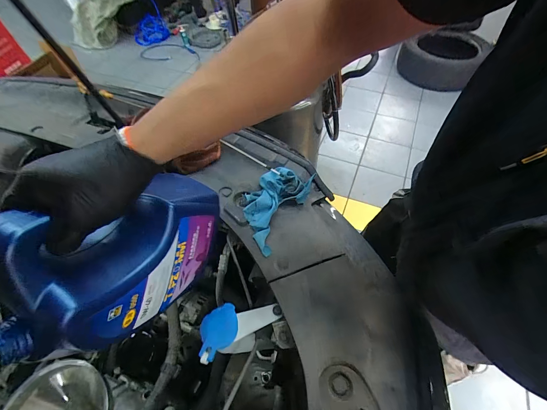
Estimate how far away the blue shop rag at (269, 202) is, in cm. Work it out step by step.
Edges: (314, 174), (262, 255)
True size ≈ 17.9 cm
Size in pixels = √((314 − 262)² + (255 − 174)²) = 96 px
Focal length ≈ 270 px
Depth = focal length × true size ÷ size in pixels = 270 × 17.9 ÷ 96 = 50.3 cm
